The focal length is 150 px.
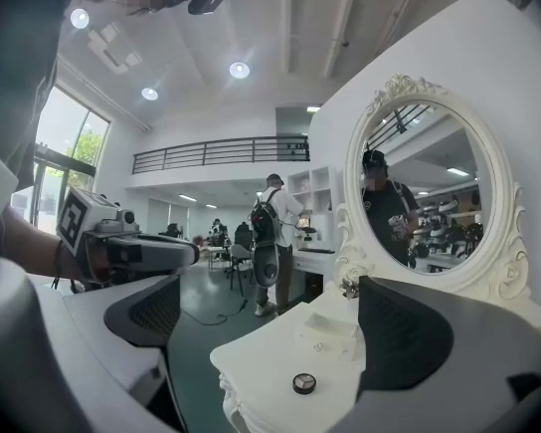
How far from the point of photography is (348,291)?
409mm

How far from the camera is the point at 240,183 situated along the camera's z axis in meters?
3.79

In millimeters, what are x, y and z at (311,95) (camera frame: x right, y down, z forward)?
(1240, -3563, 3568)

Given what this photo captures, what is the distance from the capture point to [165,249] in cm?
14.3

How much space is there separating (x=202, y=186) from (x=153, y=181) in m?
1.50

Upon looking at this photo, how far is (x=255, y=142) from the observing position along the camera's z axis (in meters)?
3.67

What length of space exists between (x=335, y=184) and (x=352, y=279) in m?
1.61

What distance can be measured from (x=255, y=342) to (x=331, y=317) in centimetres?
24.3

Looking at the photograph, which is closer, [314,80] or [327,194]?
[327,194]

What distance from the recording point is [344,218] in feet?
1.69

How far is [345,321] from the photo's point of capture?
35.6cm

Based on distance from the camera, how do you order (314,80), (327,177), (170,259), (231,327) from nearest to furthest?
1. (170,259)
2. (231,327)
3. (327,177)
4. (314,80)

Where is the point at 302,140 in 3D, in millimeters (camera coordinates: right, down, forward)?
(885, -2040, 3735)

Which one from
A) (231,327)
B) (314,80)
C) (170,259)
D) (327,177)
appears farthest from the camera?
(314,80)

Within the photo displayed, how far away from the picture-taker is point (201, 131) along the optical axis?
12.048 ft

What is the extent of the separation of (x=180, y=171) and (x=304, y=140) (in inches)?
136.70

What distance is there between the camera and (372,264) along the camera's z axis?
1.441ft

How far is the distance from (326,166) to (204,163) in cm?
313.2

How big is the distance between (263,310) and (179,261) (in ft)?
6.32

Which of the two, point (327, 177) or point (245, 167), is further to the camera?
point (245, 167)

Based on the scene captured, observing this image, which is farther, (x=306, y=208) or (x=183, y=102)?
(x=183, y=102)

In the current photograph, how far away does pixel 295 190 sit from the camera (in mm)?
2330

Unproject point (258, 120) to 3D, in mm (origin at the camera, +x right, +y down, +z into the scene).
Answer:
(-348, -2658, 3716)
